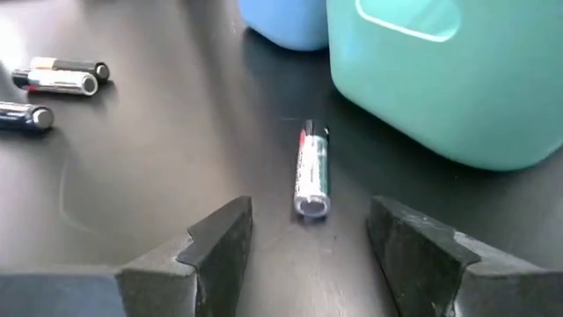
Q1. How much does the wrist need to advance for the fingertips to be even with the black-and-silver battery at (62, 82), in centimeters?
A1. 5.3cm

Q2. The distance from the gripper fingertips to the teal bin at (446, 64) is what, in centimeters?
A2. 6.5cm

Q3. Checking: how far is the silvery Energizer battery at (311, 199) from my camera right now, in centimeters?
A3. 9.3cm

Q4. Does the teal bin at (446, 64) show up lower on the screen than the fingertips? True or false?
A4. false

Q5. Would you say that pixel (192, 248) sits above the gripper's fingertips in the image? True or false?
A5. false

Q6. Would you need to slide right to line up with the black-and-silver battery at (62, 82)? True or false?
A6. false

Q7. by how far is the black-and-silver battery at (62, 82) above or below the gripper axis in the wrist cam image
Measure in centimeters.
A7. up: 4.3cm

